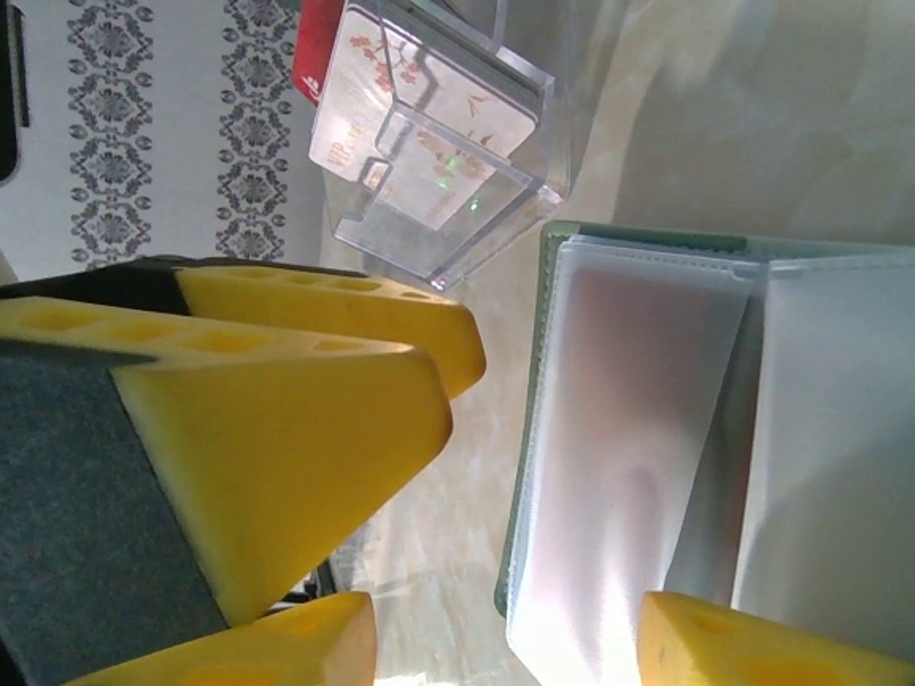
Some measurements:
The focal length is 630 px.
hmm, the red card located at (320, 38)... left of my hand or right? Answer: Left, I think.
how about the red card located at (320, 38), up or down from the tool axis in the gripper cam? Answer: Up, in the image.
